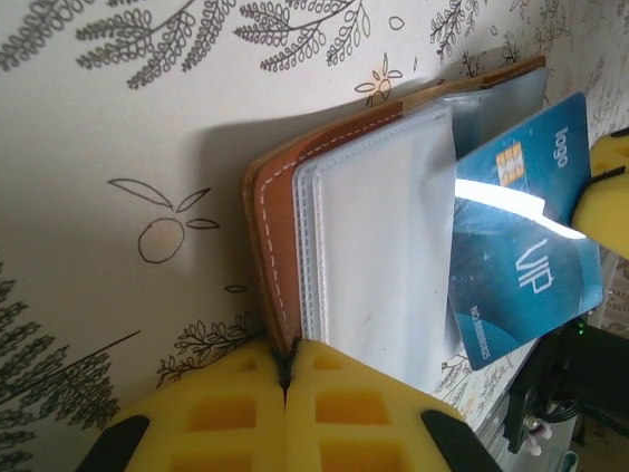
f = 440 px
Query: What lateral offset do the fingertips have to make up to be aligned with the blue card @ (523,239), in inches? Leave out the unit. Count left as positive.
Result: -2.9
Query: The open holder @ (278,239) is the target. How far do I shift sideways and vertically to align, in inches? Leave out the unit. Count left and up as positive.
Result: 0.1, 1.2
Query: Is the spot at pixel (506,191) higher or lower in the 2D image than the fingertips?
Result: higher
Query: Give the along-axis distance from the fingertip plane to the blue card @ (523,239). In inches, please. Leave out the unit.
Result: 1.8
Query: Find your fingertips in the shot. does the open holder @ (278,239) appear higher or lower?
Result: higher
